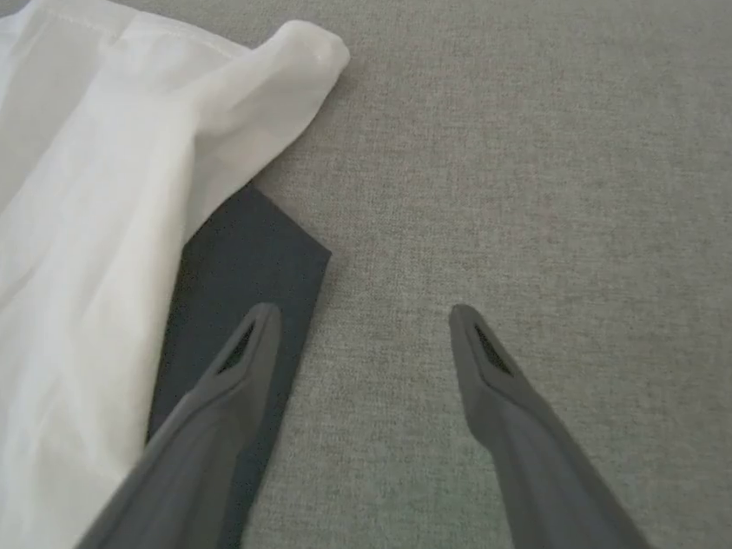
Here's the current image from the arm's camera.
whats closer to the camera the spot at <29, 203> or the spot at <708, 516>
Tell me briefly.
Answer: The spot at <708, 516> is nearer.
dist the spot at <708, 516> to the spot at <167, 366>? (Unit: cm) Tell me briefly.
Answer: Around 18.1 centimetres.
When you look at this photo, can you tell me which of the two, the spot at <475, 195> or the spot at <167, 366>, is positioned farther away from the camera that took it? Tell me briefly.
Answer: The more distant is the spot at <475, 195>.
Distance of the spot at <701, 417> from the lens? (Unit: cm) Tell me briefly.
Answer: 14.1 centimetres or so.
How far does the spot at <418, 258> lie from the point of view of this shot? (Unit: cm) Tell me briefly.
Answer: 16.5 centimetres.
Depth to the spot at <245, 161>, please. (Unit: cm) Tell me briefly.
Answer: Maybe 17.8 centimetres.
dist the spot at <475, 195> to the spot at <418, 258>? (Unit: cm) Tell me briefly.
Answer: Looks like 3.7 centimetres.
